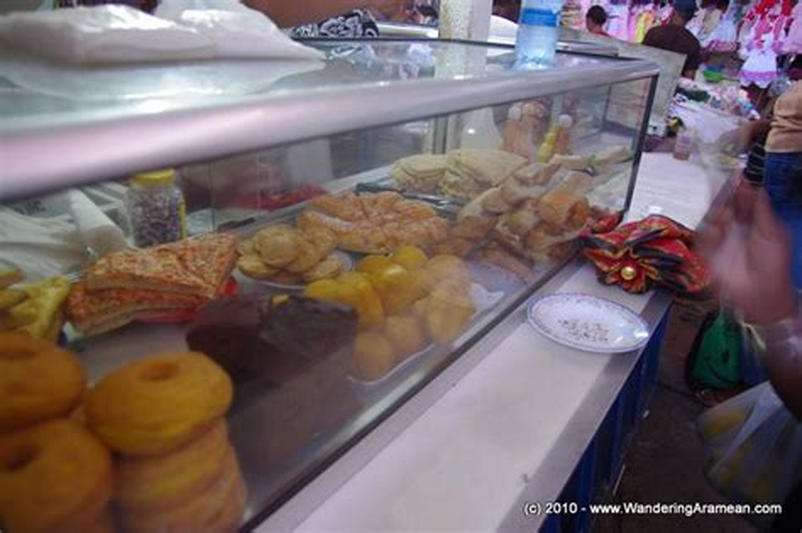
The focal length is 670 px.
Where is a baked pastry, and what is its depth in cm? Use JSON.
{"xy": [170, 266], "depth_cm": 73.4}
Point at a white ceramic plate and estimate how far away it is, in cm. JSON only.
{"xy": [587, 324], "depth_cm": 95.8}
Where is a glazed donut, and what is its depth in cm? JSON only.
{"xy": [158, 403], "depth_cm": 50.4}
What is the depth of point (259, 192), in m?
0.979
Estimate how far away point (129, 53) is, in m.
0.539
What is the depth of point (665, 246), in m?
1.102
